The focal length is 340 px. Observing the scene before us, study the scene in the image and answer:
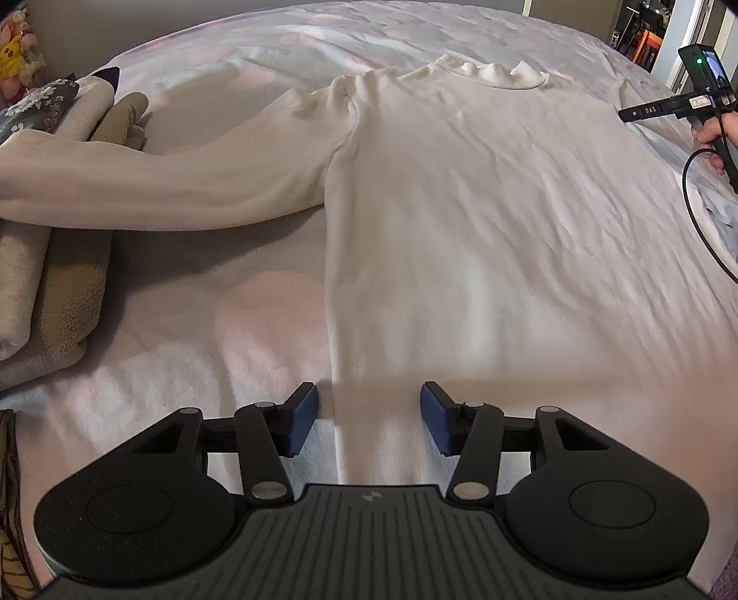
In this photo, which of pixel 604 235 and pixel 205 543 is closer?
pixel 205 543

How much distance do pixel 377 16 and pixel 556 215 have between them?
0.618m

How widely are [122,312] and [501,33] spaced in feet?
2.598

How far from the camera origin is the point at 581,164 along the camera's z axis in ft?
0.856

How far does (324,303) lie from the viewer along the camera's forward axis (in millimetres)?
188

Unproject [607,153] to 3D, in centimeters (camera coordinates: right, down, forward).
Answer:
(25.6, -16.8, 27.9)

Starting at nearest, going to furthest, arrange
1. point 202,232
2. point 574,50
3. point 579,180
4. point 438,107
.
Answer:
1. point 202,232
2. point 579,180
3. point 438,107
4. point 574,50

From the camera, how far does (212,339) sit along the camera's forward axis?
0.177 meters

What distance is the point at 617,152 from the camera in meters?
0.283

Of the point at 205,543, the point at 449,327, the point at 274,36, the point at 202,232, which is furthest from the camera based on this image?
the point at 274,36

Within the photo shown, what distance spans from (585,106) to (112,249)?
0.543 m

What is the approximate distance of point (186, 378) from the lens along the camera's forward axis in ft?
0.543

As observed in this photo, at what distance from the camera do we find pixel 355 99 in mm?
285

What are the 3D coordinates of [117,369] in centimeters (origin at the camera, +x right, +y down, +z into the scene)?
(-15.1, 3.7, 16.3)

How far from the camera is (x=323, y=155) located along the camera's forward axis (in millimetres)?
222

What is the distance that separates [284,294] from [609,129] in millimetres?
425

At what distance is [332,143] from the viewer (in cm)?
23.7

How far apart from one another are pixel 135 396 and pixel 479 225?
0.236 meters

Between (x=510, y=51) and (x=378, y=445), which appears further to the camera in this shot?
(x=510, y=51)

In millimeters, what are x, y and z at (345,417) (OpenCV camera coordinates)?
(-12, 51, 157)

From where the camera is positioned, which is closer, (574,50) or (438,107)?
(438,107)

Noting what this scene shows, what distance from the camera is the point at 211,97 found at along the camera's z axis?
1.013 feet

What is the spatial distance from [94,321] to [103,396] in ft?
0.147
